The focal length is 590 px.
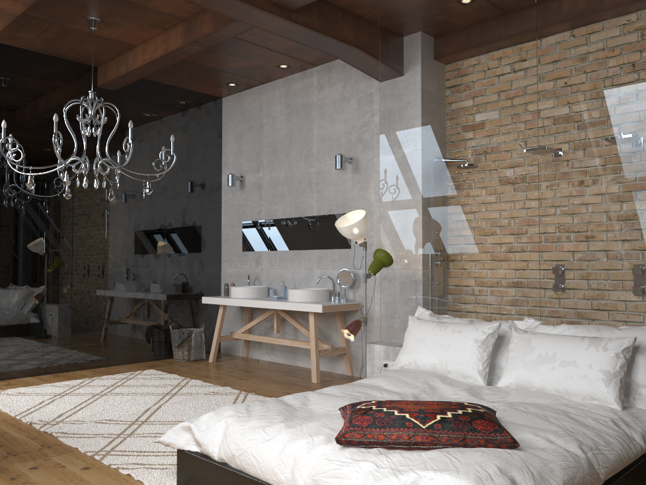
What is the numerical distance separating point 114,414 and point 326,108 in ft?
12.4

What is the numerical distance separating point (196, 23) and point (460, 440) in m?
4.28

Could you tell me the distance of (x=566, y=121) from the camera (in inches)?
156

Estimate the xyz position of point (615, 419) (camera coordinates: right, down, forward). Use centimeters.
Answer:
(145, 87, 290)

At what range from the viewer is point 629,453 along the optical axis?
2.65m

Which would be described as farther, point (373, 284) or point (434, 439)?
point (373, 284)

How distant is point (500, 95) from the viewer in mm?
4299

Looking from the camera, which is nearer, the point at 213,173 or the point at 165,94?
the point at 165,94

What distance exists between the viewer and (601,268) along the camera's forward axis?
12.4ft

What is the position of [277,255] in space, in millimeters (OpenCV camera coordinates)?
(-540, 149, 6938)

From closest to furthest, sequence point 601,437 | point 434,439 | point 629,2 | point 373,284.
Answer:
point 434,439 → point 601,437 → point 629,2 → point 373,284

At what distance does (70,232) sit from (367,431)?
495 centimetres

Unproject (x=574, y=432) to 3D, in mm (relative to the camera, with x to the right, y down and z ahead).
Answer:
(1141, 862, 2663)

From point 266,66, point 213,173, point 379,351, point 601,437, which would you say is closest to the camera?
point 601,437

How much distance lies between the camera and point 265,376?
19.7ft

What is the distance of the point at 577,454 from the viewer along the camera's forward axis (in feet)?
7.98

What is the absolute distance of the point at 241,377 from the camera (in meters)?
5.97

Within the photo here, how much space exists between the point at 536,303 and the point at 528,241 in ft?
1.43

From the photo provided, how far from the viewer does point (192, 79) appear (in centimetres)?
703

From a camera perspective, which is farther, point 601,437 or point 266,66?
point 266,66

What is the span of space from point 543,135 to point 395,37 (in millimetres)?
1643

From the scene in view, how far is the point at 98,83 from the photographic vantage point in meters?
6.57

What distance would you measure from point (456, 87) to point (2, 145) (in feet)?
14.6
